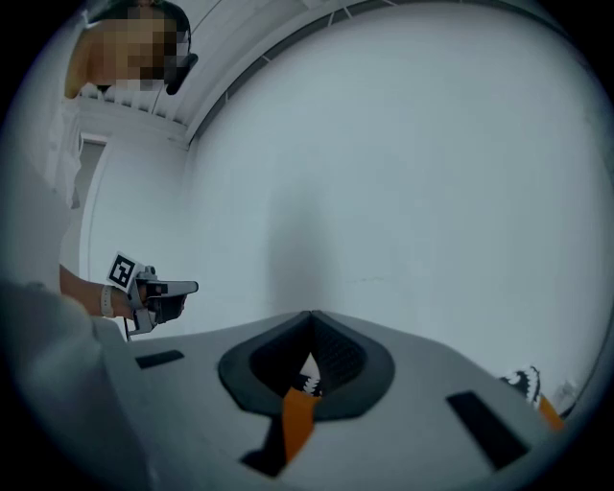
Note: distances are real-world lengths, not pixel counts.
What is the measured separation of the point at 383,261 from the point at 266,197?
0.482 metres

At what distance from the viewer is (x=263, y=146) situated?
1.955 ft

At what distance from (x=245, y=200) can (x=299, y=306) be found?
0.525 metres

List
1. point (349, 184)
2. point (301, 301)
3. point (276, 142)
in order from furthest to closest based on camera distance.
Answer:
1. point (276, 142)
2. point (301, 301)
3. point (349, 184)

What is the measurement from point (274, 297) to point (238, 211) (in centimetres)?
45.0

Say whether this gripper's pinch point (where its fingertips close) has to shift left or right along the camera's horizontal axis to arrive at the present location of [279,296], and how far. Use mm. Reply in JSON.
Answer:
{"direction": "left", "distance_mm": 107}

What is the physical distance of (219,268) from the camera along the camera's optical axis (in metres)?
0.756

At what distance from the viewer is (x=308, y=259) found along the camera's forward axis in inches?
17.45

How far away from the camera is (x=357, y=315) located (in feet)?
1.171

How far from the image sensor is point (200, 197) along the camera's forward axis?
0.990 metres

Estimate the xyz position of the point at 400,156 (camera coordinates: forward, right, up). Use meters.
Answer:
(0.308, 0.229, 0.220)

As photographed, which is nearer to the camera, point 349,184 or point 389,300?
point 389,300

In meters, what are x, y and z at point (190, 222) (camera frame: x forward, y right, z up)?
(1.079, -1.080, 0.175)

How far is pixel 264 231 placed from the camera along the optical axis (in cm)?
55.4

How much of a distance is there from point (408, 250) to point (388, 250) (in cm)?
4.7

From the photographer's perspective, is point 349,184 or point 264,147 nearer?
point 349,184

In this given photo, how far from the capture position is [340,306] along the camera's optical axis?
0.383 meters

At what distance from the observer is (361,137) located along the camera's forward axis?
361 millimetres

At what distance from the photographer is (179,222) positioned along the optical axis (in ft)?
3.836

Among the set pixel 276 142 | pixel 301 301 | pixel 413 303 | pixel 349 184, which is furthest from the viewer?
pixel 276 142

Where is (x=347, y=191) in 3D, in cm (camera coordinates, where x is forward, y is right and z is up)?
(38.4, 10.1, 14.1)

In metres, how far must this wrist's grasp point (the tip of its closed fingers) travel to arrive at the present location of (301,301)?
0.371

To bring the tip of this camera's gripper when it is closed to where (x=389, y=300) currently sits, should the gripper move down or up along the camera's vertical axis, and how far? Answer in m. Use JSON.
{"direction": "down", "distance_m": 0.090}

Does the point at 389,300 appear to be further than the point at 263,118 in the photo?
No

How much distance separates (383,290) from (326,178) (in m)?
0.348

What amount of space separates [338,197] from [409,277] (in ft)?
0.913

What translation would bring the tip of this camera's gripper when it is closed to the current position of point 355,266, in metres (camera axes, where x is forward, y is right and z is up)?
(0.261, 0.122, -0.009)
